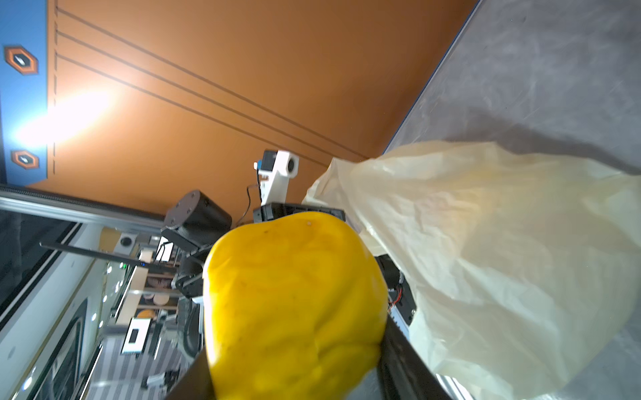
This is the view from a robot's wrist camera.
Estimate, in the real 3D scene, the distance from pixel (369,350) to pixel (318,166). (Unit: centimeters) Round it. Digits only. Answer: 64
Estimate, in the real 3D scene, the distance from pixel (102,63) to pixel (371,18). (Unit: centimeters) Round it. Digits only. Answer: 58
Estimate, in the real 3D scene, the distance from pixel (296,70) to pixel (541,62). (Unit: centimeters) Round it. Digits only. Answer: 47
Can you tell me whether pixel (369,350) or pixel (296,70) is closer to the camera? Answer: pixel (369,350)
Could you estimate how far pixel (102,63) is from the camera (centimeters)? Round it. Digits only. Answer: 44
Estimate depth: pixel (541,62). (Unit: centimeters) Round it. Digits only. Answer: 39
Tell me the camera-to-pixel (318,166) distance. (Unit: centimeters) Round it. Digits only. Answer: 70
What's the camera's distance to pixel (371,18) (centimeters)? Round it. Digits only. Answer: 53
